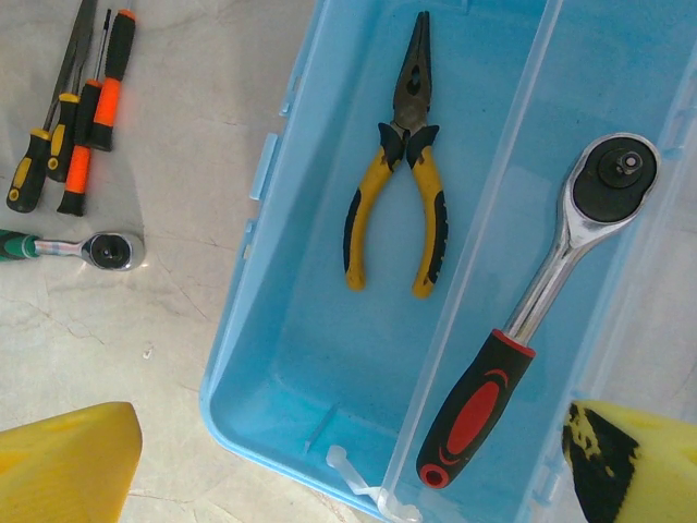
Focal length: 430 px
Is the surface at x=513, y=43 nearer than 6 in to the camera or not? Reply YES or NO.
NO

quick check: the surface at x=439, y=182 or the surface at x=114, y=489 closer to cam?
the surface at x=114, y=489

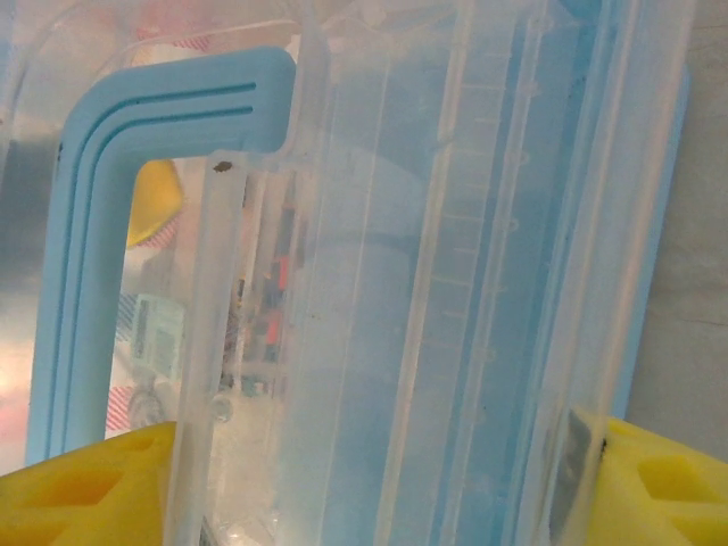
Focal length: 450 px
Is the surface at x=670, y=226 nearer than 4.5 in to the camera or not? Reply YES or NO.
NO

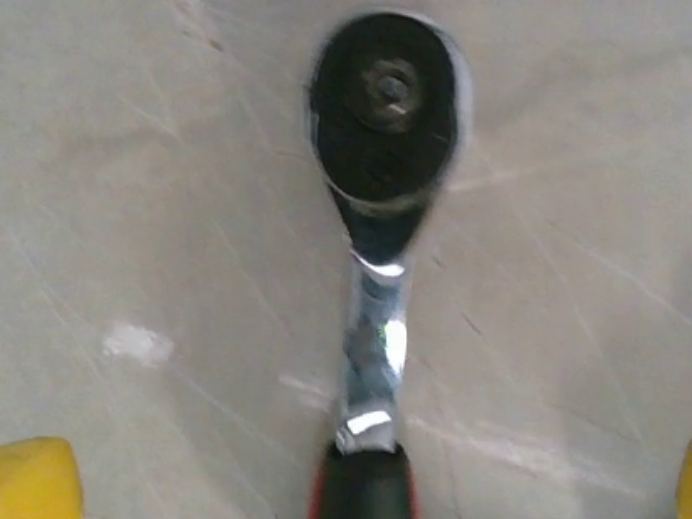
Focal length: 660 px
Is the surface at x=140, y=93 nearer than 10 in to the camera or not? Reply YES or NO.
YES

